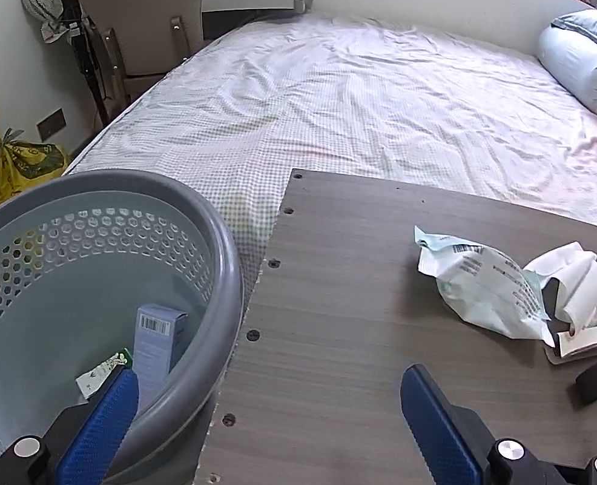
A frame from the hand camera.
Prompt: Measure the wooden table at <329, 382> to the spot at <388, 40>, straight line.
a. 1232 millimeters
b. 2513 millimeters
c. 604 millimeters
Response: a

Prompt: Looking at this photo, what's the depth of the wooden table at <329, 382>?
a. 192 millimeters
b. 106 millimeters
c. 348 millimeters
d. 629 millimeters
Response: a

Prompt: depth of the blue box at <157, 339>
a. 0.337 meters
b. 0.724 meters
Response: a

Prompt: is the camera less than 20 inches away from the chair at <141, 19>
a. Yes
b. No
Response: b

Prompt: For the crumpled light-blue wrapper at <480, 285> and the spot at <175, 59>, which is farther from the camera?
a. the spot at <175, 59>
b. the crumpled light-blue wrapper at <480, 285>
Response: a

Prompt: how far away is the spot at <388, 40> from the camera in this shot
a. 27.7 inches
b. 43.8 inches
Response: b

